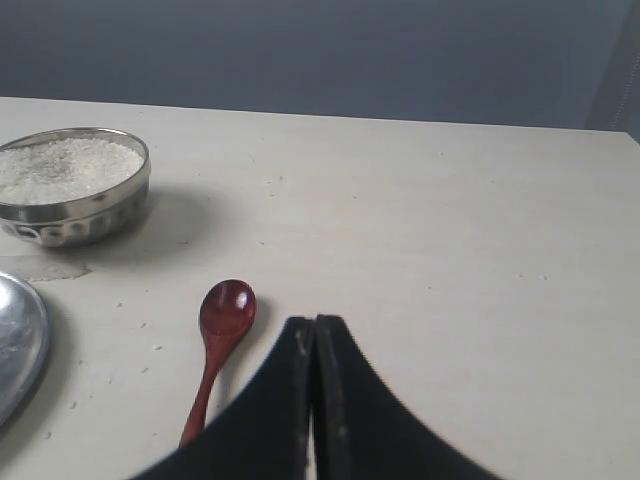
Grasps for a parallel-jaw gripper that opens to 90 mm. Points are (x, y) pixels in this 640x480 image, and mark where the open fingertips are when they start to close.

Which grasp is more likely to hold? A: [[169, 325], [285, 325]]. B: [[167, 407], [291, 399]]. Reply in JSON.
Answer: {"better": "A", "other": "off_balance"}

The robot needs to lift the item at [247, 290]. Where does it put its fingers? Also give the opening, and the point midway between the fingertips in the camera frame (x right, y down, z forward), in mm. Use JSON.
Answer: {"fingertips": [[184, 358], [256, 356]], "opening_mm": 47, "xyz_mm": [-65, 92, 329]}

